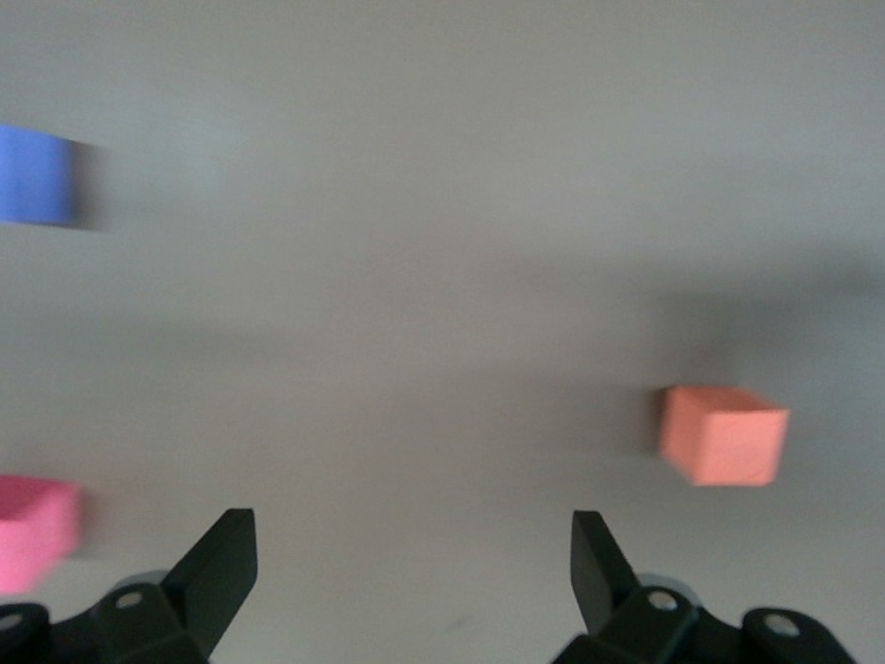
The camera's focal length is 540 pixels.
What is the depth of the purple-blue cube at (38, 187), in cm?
36.4
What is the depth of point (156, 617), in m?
0.10
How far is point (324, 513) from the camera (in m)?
0.46
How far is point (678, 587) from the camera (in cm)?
50.0
